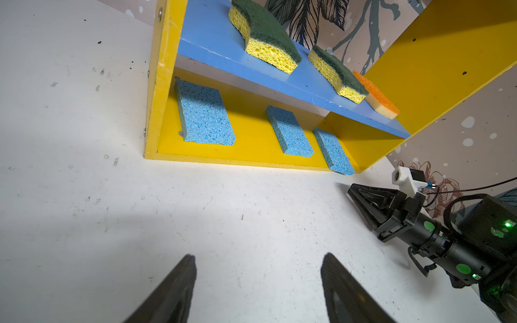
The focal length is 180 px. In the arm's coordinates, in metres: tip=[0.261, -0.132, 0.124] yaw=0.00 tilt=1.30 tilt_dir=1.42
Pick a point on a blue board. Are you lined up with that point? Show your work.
Blue board: at (210, 42)
Spot straight below the gripper: (193, 303)
Error right in the image ≈ -0.062 m, ignoring height (the point only appears right of the landing spot because of the viewpoint)
Error up in the image ≈ 0.151 m
Image right, in the arm's axes = (cos(yaw), sin(yaw)) = (cos(0.00), sin(0.00)) = (1.000, 0.000)
Image up, in the arm's axes = (-sin(yaw), cos(yaw)) = (0.000, 1.000)
Move = error right × image right + error up × image up = -0.062 × (1.000, 0.000) + 0.151 × (0.000, 1.000) = (-0.062, 0.151) m
New position = tip + move = (0.261, -0.132) + (-0.062, 0.151) = (0.199, 0.019) m
Distance to move = √((-0.062)² + 0.151²) = 0.163 m
Lined up (within 0.02 m)? 0.163 ≥ 0.02, so no
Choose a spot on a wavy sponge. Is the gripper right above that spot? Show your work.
Wavy sponge: at (347, 85)
Spot straight below the gripper: (193, 303)
Error right in the image ≈ 0.131 m
Error up in the image ≈ 0.237 m
Image right, in the arm's axes = (cos(yaw), sin(yaw)) = (cos(0.00), sin(0.00)) = (1.000, 0.000)
Image up, in the arm's axes = (-sin(yaw), cos(yaw)) = (0.000, 1.000)
Move = error right × image right + error up × image up = 0.131 × (1.000, 0.000) + 0.237 × (0.000, 1.000) = (0.131, 0.237) m
New position = tip + move = (0.261, -0.132) + (0.131, 0.237) = (0.392, 0.105) m
Distance to move = √(0.131² + 0.237²) = 0.271 m
Lined up (within 0.02 m)? 0.271 ≥ 0.02, so no
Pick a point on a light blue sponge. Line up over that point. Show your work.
Light blue sponge: at (203, 116)
Spot straight below the gripper: (193, 303)
Error right in the image ≈ -0.045 m, ignoring height (the point only appears right of the landing spot because of the viewpoint)
Error up in the image ≈ 0.209 m
Image right, in the arm's axes = (cos(yaw), sin(yaw)) = (cos(0.00), sin(0.00)) = (1.000, 0.000)
Image up, in the arm's axes = (-sin(yaw), cos(yaw)) = (0.000, 1.000)
Move = error right × image right + error up × image up = -0.045 × (1.000, 0.000) + 0.209 × (0.000, 1.000) = (-0.045, 0.209) m
New position = tip + move = (0.261, -0.132) + (-0.045, 0.209) = (0.216, 0.077) m
Distance to move = √((-0.045)² + 0.209²) = 0.214 m
Lined up to begin with (within 0.02 m)? 0.214 ≥ 0.02, so no
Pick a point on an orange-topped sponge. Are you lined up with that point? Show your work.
Orange-topped sponge: at (383, 105)
Spot straight below the gripper: (193, 303)
Error right in the image ≈ 0.254 m
Error up in the image ≈ 0.284 m
Image right, in the arm's axes = (cos(yaw), sin(yaw)) = (cos(0.00), sin(0.00)) = (1.000, 0.000)
Image up, in the arm's axes = (-sin(yaw), cos(yaw)) = (0.000, 1.000)
Move = error right × image right + error up × image up = 0.254 × (1.000, 0.000) + 0.284 × (0.000, 1.000) = (0.254, 0.284) m
New position = tip + move = (0.261, -0.132) + (0.254, 0.284) = (0.515, 0.152) m
Distance to move = √(0.254² + 0.284²) = 0.381 m
Lined up (within 0.02 m)? 0.381 ≥ 0.02, so no
